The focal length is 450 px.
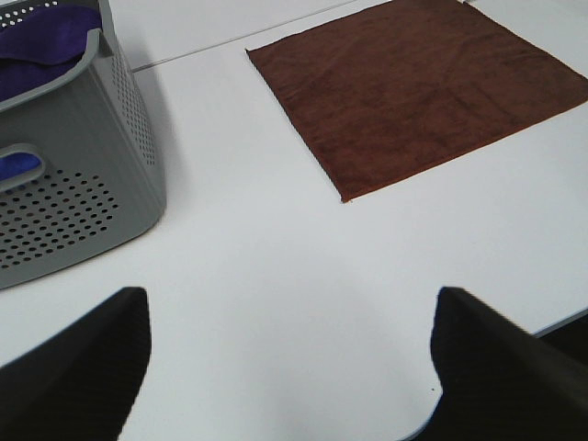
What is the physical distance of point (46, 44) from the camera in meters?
0.511

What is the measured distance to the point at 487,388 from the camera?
0.094 metres

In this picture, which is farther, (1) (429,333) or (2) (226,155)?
(2) (226,155)

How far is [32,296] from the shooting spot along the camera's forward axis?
443 mm

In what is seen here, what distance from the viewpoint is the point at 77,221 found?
1.360ft

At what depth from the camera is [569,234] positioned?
0.410 m

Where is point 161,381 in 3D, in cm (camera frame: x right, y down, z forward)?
(-10.7, 14.8, 37.2)

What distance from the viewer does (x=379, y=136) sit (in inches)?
20.52

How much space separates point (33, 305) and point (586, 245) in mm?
508

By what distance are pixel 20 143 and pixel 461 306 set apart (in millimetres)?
341

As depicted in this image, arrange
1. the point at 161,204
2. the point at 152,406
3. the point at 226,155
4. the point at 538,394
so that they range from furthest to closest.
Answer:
the point at 226,155 → the point at 161,204 → the point at 152,406 → the point at 538,394

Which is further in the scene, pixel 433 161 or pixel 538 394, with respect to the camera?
pixel 433 161

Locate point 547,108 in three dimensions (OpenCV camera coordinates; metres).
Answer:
(0.287, -0.103, 0.515)

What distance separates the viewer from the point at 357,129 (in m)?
0.534

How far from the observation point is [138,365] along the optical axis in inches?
4.39

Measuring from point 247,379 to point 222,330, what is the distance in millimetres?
50
